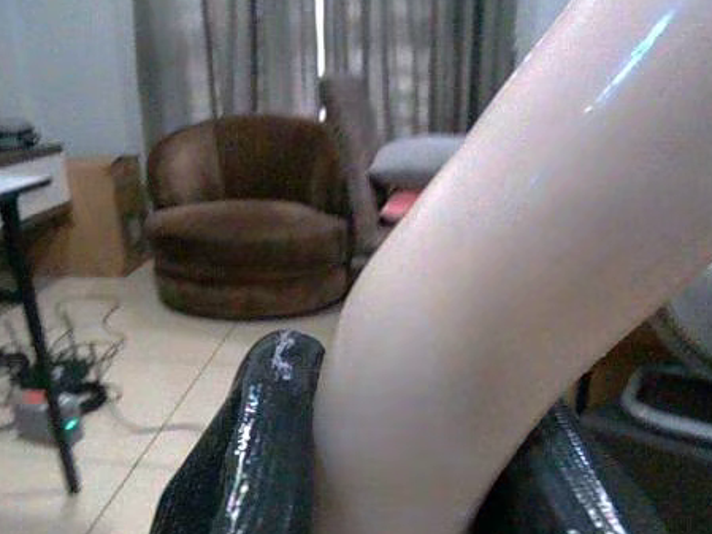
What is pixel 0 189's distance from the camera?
100.5 centimetres

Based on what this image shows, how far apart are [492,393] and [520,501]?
12 millimetres

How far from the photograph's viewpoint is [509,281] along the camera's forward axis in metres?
0.058

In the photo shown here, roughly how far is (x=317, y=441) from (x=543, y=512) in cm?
2.4

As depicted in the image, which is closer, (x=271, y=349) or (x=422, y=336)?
(x=422, y=336)

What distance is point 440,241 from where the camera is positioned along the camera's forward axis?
0.202ft

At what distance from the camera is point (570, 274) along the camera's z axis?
0.058 meters

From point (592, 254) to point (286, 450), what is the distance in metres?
0.034

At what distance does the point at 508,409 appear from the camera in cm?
6.2

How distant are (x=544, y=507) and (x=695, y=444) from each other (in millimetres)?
997

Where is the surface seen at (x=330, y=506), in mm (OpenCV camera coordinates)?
(-3, 26, 69)

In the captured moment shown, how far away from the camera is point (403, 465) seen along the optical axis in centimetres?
6.3

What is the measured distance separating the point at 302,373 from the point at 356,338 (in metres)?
0.014

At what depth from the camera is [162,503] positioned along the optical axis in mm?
62

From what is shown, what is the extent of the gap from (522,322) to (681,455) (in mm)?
991

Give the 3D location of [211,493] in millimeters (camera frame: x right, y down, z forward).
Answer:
(-13, 21, 58)

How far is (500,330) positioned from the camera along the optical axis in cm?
5.9

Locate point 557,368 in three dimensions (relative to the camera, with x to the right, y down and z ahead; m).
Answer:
(0.019, 0.010, 0.062)

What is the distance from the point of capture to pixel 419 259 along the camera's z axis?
0.062 metres

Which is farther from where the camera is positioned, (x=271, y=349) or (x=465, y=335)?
(x=271, y=349)
